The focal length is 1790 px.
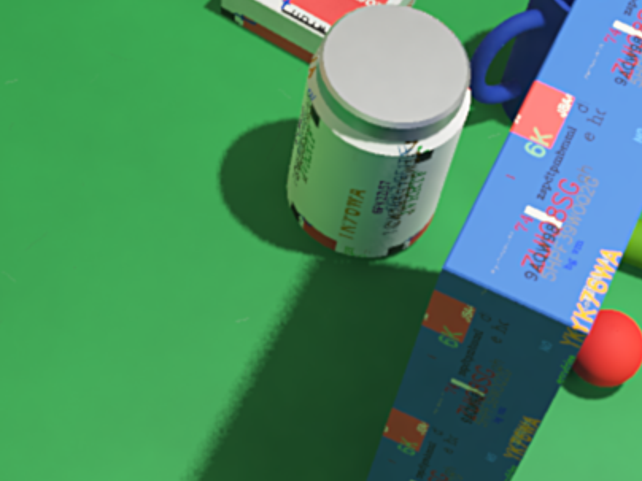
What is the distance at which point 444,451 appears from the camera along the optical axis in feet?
2.310

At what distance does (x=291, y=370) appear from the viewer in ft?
2.962

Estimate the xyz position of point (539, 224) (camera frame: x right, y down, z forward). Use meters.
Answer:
(0.075, -0.006, 0.615)

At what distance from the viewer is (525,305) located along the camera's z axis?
0.598 m

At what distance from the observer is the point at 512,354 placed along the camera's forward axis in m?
0.626

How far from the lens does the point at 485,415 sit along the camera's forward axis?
66.7 centimetres

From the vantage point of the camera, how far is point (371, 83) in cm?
85.0

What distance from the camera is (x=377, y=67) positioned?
855mm

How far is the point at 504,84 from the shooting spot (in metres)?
0.976

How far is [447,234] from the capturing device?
0.956 metres
